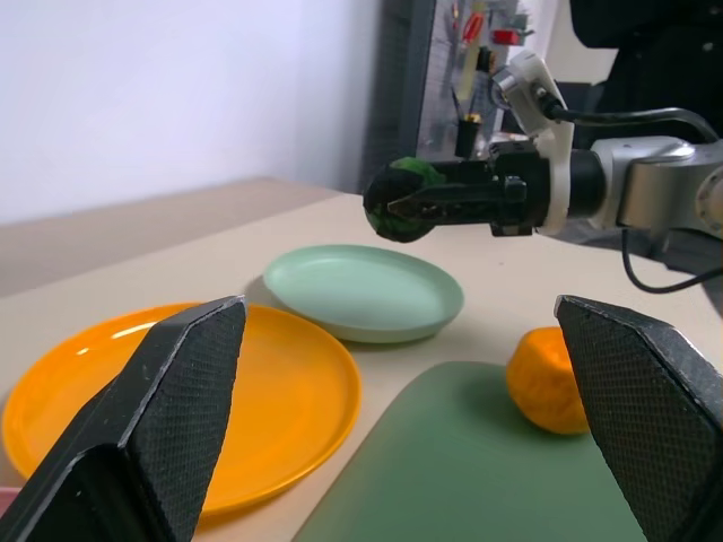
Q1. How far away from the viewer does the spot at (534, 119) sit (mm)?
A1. roughly 274 mm

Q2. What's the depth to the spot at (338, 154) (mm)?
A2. roughly 1164 mm

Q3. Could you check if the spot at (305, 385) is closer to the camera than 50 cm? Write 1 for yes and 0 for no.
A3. 1

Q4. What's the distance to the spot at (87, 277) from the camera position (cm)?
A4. roughly 42.3 cm

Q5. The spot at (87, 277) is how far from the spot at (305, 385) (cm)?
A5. roughly 26.7 cm

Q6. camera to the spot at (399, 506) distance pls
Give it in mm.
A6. roughly 223 mm

